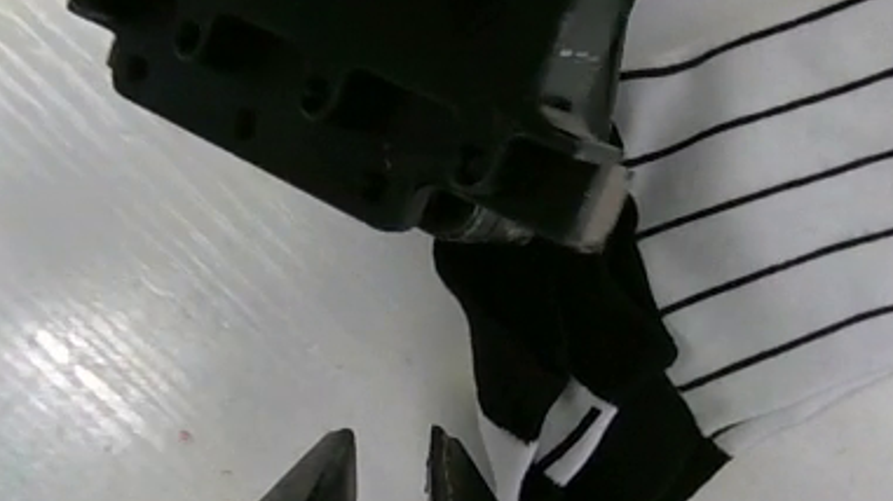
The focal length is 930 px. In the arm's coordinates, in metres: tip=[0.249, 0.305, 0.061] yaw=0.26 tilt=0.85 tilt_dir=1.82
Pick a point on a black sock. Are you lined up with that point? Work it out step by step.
Black sock: pixel (580, 431)
Going straight down, the gripper lands at: (396, 425)
Offset right in the picture ≈ 0.038 m
Offset up in the picture ≈ -0.001 m
Picture right, in the arm's axes = (cos(yaw), sin(yaw)) = (cos(0.26), sin(0.26)) = (0.966, 0.257)
Picture up, in the arm's axes = (-sin(yaw), cos(yaw)) = (-0.257, 0.966)
Move = offset right × picture right + offset up × picture up = 0.038 × (0.966, 0.257) + (-0.001) × (-0.257, 0.966) = (0.037, 0.009) m
Goal = tip + move = (0.249, 0.305) + (0.037, 0.009) = (0.286, 0.314) m
Length of the move = √(0.037² + 0.009²) = 0.038 m
Lined up (within 0.02 m)? 0.038 ≥ 0.02, so no
